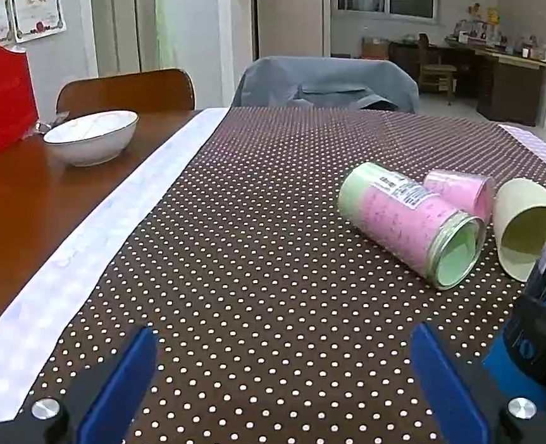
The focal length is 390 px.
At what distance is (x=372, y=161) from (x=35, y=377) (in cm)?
48.7

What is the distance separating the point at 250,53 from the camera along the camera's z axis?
3.27m

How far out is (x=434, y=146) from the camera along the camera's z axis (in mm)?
602

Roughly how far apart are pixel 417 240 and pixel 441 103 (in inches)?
162.22

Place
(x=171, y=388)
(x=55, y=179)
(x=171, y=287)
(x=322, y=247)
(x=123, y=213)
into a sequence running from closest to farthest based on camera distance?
(x=171, y=388) < (x=171, y=287) < (x=322, y=247) < (x=123, y=213) < (x=55, y=179)

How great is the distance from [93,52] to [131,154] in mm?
1096

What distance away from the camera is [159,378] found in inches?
8.97

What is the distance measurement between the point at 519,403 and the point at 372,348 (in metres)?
0.19

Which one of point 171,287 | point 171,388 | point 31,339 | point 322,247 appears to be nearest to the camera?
point 171,388

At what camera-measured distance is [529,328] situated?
148 millimetres

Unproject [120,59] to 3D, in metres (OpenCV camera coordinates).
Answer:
(-0.930, -0.986, 2.101)

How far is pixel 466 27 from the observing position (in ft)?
13.41

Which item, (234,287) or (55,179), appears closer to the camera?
(234,287)

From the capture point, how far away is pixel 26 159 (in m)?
0.62

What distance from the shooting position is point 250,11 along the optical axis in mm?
3250

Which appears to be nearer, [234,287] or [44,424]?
[44,424]

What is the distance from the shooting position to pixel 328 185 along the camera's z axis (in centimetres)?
47.1

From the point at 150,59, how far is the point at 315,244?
2207 millimetres

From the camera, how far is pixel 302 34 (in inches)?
137.02

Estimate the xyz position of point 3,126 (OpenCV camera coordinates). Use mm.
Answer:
(-602, -214, 700)

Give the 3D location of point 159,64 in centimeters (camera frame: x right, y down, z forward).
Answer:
(-68.6, -94.7, 214.2)

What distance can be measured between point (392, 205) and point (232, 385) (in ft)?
0.62

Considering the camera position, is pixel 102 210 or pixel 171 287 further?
pixel 102 210
